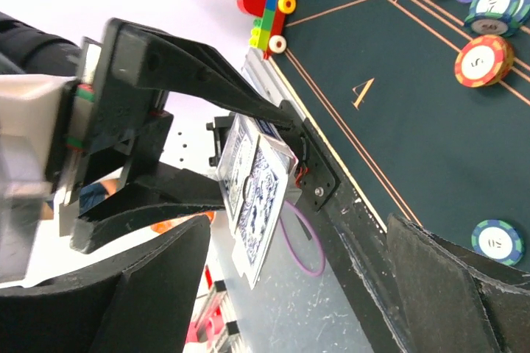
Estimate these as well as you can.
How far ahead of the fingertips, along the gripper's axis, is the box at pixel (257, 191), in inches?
1.1 inches.
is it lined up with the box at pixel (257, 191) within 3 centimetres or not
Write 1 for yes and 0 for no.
1
